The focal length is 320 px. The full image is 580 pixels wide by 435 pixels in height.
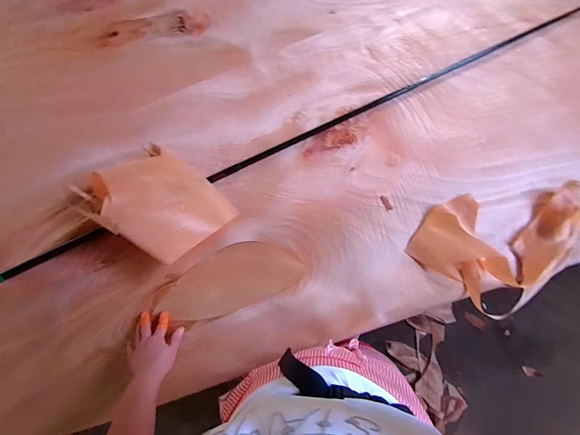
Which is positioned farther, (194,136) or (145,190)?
(194,136)

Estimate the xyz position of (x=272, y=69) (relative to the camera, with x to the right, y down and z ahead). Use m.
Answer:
(-0.050, -0.428, 0.916)

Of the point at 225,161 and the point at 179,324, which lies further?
the point at 225,161

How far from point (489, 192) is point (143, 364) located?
0.811m

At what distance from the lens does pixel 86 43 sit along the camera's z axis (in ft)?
3.178

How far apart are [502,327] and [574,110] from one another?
87.0cm

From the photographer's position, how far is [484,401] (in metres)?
1.154

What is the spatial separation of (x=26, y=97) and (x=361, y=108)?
959 mm

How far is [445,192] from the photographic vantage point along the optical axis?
744 millimetres

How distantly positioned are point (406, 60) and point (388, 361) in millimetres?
781

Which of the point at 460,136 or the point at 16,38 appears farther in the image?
the point at 16,38

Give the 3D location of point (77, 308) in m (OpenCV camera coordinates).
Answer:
(-0.475, 0.204, 0.708)

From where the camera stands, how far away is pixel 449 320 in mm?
1348

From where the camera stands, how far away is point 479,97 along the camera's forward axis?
84.8 cm

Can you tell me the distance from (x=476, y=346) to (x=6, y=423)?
1.532 meters

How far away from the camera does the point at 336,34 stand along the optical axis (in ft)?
3.165

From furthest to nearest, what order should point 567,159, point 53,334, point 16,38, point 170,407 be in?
1. point 16,38
2. point 567,159
3. point 53,334
4. point 170,407

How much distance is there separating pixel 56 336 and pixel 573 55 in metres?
1.492

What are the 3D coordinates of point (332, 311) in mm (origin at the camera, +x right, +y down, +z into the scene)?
(91, 202, 683)

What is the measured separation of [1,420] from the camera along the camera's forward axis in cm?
64.7

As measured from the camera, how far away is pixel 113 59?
3.133 ft

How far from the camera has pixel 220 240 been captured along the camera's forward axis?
714 mm

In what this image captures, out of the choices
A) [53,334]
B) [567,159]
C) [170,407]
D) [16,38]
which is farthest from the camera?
[16,38]
